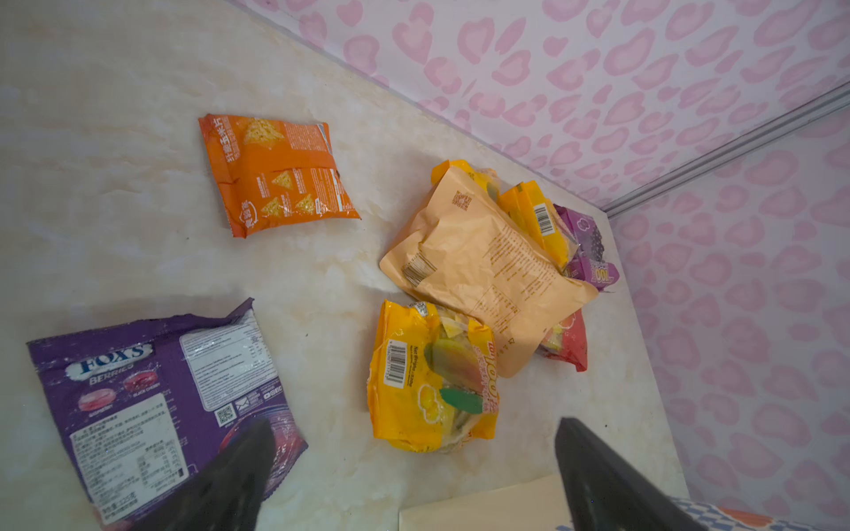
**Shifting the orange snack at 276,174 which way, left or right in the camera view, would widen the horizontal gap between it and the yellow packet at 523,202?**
left

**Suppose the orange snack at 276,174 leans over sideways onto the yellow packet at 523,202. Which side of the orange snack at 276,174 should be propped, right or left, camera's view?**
right

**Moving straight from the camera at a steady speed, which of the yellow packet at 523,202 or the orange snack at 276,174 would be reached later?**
the yellow packet

